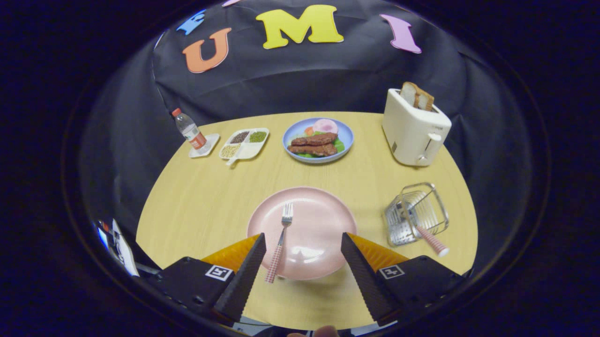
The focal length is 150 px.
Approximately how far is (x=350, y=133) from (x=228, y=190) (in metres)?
0.38

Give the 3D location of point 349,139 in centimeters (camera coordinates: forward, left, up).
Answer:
(40.3, -12.8, 10.4)

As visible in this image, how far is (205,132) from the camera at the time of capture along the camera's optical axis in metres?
0.61

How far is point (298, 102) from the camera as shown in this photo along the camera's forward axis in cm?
61.6

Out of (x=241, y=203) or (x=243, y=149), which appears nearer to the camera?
(x=241, y=203)

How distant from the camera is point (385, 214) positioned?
246 millimetres

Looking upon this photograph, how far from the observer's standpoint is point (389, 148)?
1.271ft

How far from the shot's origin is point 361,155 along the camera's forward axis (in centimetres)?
38.3

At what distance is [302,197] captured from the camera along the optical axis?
0.30 m

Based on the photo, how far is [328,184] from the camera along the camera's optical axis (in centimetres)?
33.2

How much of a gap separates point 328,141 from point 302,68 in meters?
0.42

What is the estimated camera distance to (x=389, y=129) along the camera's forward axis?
0.37m

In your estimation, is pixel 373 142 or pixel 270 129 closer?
pixel 373 142

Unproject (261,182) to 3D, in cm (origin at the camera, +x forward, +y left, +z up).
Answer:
(35.7, 10.5, -3.2)

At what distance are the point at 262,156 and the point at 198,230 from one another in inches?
11.73

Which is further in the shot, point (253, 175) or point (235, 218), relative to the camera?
point (253, 175)

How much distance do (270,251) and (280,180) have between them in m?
0.19

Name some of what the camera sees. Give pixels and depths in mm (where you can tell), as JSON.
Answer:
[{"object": "wire cutlery holder", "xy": [417, 213]}, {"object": "pink plate", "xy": [318, 220], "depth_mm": 268}, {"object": "fork", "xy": [280, 243], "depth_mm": 233}, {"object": "white toaster", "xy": [415, 128], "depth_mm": 241}, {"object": "spoon", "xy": [424, 234]}, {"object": "table", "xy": [201, 206], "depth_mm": 324}]
